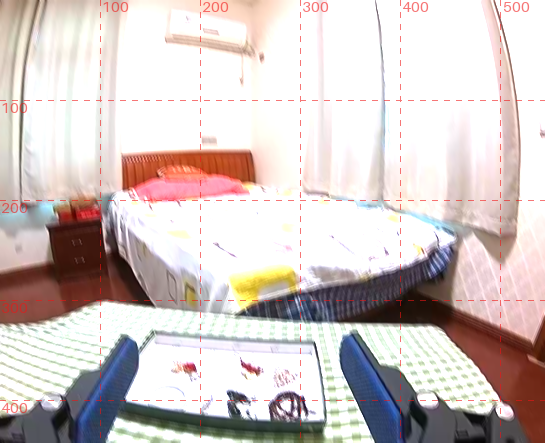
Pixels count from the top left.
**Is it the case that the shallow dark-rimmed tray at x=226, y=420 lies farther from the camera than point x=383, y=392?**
yes

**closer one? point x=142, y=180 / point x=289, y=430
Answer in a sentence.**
Of point x=142, y=180 and point x=289, y=430, the one in front from the camera's view is point x=289, y=430.

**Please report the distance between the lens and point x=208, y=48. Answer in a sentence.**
The depth of point x=208, y=48 is 2.8 m.

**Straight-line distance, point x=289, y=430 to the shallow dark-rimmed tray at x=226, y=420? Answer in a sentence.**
The Euclidean distance from point x=289, y=430 to the shallow dark-rimmed tray at x=226, y=420 measures 0.1 m.

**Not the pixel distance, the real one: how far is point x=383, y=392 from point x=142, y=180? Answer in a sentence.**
Taking depth into account, point x=383, y=392 and point x=142, y=180 are 2.8 m apart.

